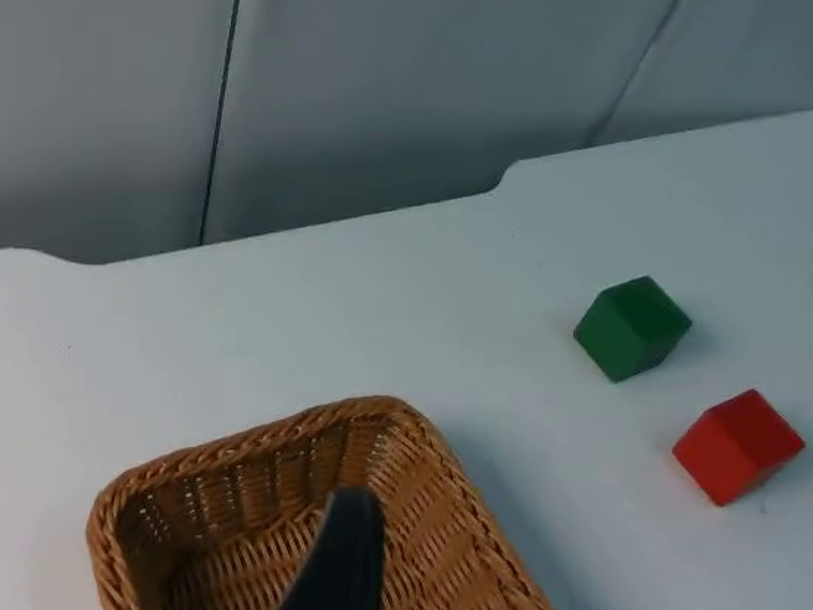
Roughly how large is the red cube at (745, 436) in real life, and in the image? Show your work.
Physical size ≈ 7.1 cm
Edges: (694, 479), (777, 411)
Apparent size = √((777 - 694)² + (479 - 411)²) = 107 px
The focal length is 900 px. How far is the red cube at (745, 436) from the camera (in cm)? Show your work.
Distance from the camera = focal length · physical size / apparent size = 900 · 7.1 / 107 = 59.7 cm
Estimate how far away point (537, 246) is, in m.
0.766
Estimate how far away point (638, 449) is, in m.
0.634
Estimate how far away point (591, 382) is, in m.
0.670
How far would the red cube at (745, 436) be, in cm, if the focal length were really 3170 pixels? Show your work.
Distance from the camera = focal length · physical size / apparent size = 3170 · 7.1 / 107 = 210.3 cm
